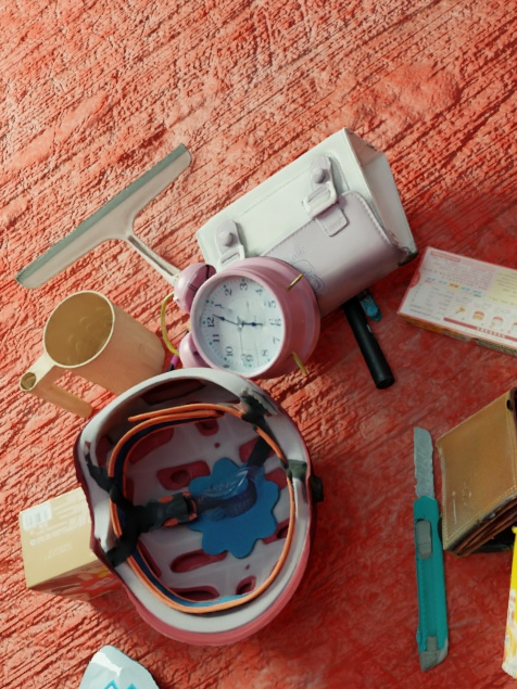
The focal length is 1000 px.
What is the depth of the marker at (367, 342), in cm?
98.5
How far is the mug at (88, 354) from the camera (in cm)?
103.4
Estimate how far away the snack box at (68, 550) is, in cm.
95.8
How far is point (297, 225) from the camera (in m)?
0.933
